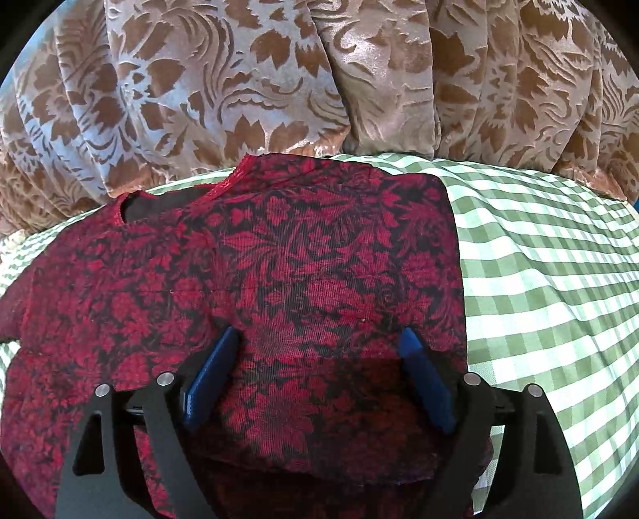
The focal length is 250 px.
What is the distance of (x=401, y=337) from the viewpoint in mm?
106

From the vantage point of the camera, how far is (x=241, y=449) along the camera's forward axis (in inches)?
2.90

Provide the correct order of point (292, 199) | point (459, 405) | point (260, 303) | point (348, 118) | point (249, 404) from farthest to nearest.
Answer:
point (348, 118), point (292, 199), point (260, 303), point (249, 404), point (459, 405)

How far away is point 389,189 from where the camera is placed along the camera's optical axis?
0.450 feet

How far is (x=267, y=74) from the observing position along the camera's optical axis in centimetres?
20.2

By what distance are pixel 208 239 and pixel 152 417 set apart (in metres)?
0.11

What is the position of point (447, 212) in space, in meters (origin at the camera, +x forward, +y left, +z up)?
(0.129, -0.076, 0.032)

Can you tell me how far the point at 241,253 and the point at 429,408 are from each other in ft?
0.38

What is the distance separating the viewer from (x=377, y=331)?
0.11 metres

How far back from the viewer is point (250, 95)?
233 millimetres

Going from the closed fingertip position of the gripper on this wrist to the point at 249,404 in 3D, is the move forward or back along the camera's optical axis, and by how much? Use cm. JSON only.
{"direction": "back", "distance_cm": 3.9}

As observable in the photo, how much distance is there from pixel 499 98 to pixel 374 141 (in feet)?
0.58

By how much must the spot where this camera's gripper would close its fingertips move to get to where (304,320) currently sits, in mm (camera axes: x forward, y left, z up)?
(-15, 8, 11)

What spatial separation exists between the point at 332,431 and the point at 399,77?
0.812 ft

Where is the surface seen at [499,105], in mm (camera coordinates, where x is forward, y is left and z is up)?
(191, -221, 197)

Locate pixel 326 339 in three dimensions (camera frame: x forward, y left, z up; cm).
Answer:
(10.9, -0.3, -3.3)

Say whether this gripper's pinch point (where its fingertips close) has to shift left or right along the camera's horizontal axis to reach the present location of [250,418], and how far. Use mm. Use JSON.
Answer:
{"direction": "left", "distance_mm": 30}

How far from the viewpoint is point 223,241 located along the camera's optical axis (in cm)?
13.3

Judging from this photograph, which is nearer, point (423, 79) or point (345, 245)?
point (345, 245)

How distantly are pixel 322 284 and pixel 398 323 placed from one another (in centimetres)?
4.1

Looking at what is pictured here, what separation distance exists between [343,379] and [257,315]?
0.168ft

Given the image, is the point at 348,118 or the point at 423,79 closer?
the point at 423,79

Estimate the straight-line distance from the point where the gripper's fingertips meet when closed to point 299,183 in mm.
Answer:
106

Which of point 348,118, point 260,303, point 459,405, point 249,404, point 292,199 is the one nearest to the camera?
point 459,405

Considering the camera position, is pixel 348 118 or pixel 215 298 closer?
pixel 215 298

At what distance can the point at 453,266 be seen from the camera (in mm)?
116

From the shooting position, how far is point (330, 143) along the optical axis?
0.867 feet
